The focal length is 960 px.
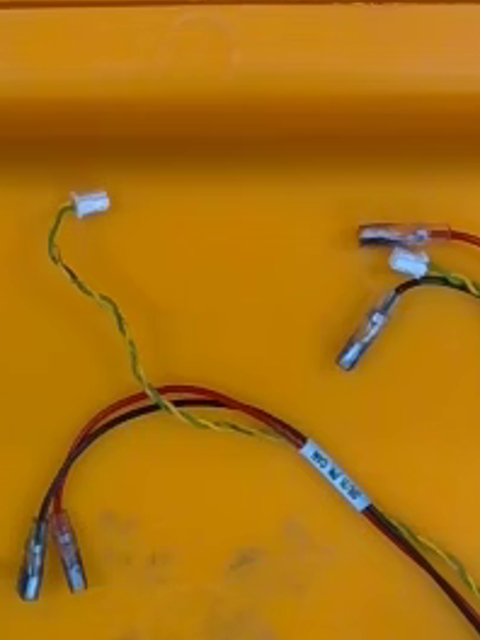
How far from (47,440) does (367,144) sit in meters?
0.108

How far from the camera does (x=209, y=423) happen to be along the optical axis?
0.245m

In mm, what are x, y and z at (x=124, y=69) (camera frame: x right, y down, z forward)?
(-20, -43, 169)

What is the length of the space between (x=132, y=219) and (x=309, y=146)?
0.046 meters

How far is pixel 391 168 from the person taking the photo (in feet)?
0.782

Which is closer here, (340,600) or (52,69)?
(52,69)

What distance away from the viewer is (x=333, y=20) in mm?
170

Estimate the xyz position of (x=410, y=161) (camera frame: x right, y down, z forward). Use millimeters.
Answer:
(41, -38, 238)

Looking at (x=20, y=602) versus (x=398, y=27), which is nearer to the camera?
(x=398, y=27)

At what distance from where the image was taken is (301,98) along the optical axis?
0.176m

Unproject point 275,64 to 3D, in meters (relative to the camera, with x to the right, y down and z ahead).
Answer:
(0.006, -0.043, 0.170)

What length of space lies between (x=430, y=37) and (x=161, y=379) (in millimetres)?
109

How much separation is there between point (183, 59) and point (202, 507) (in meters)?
0.123

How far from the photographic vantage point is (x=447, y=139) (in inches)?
9.39

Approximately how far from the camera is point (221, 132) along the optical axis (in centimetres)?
23.0

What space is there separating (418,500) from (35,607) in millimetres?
106

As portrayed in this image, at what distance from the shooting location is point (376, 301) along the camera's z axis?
243mm

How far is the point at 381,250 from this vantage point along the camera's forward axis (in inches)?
9.49

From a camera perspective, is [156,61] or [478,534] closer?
[156,61]

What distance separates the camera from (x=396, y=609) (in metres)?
0.256

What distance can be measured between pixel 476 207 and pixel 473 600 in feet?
0.343
